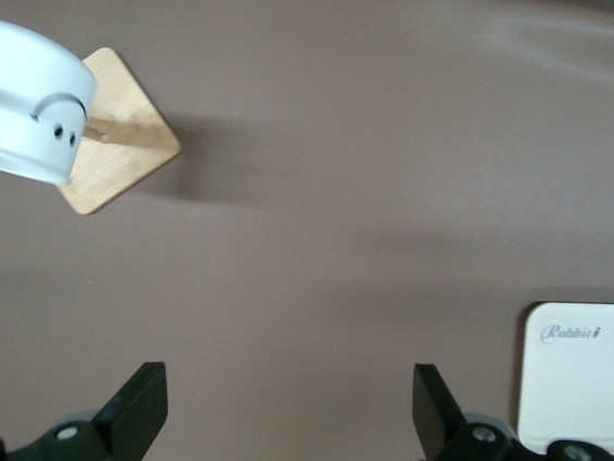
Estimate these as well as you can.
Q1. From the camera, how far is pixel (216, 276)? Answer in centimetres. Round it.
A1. 57

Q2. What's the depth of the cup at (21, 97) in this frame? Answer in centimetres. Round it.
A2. 26

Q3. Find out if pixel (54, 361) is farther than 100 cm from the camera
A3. No.

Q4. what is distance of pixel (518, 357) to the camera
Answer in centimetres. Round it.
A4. 59

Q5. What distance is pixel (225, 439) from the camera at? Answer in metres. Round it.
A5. 0.59

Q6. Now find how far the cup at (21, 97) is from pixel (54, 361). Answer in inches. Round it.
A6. 17

